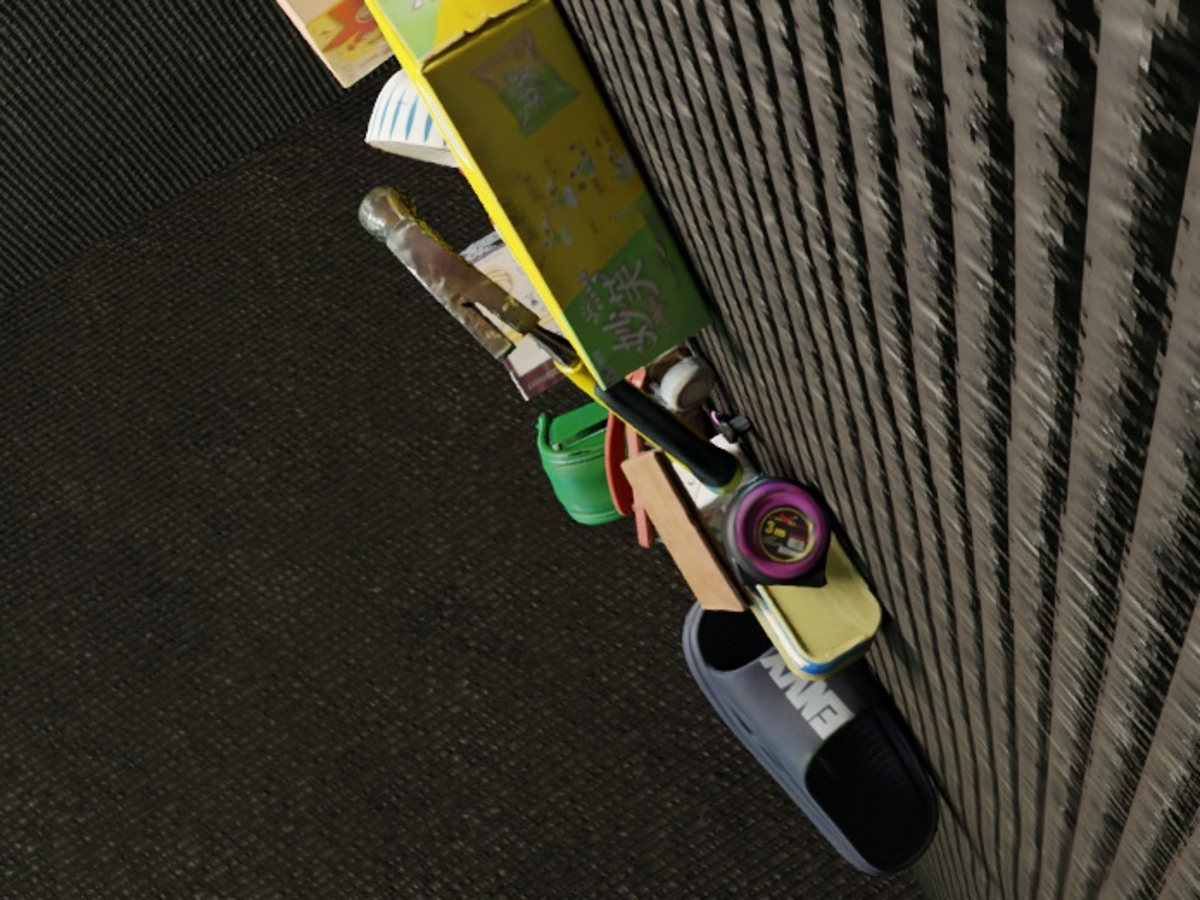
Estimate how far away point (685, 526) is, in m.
0.893
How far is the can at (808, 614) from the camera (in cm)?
88.1
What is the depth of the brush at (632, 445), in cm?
113.8
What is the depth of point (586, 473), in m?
1.211
